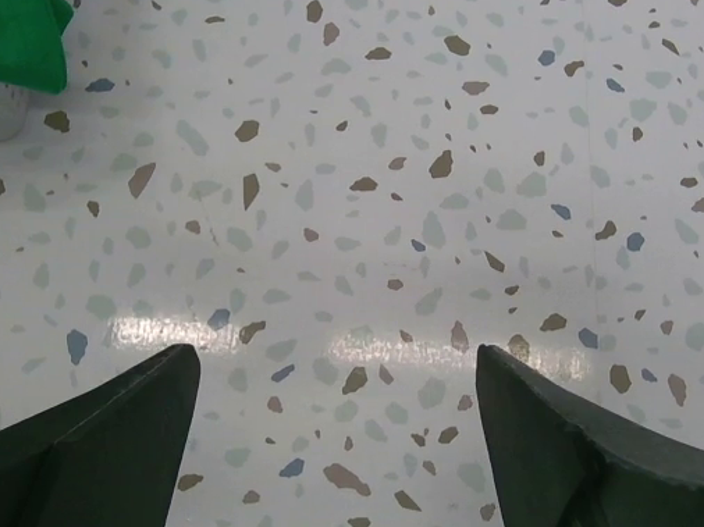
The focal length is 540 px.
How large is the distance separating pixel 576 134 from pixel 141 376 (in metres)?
0.377

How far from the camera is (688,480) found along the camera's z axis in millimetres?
61

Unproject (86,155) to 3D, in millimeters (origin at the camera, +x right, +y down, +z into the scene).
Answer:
(-182, -75, 375)

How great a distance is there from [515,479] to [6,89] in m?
0.363

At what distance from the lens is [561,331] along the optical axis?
363 mm

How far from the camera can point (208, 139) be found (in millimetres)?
383

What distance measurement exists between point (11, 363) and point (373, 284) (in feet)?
0.759

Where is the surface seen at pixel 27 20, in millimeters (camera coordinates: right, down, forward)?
(-164, -123, 276)

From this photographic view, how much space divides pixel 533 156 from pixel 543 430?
33.4cm

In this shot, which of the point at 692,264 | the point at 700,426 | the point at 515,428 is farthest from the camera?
the point at 692,264

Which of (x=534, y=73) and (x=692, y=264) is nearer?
(x=692, y=264)

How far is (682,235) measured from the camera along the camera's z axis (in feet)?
1.268

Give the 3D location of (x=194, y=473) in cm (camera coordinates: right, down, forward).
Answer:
(-9.5, 12.7, 32.7)

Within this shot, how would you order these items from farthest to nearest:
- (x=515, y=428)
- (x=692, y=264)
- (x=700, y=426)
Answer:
(x=692, y=264) → (x=700, y=426) → (x=515, y=428)

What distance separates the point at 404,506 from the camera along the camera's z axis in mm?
328

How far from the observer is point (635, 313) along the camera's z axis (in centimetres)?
36.9

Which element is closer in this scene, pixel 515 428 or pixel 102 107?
pixel 515 428

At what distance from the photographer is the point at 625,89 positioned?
415 mm

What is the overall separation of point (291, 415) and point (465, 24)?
0.320 metres

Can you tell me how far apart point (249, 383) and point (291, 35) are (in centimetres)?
25.7

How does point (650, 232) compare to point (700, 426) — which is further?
point (650, 232)

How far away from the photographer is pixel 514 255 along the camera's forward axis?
0.375 metres

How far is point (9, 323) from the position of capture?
0.343m
